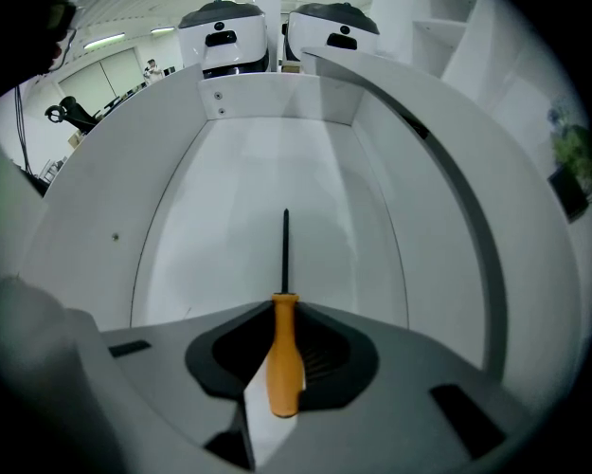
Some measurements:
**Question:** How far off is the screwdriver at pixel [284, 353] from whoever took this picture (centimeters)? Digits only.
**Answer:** 9.7

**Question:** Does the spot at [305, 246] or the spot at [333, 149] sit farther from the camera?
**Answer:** spot at [333, 149]

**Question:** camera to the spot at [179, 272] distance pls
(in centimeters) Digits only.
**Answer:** 11.8

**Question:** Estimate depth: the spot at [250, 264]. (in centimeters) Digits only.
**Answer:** 12.9

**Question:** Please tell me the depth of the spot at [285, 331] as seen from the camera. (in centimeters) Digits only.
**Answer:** 10.0

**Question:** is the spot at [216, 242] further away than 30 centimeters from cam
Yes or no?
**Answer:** No.

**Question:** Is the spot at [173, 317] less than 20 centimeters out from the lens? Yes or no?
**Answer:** Yes.

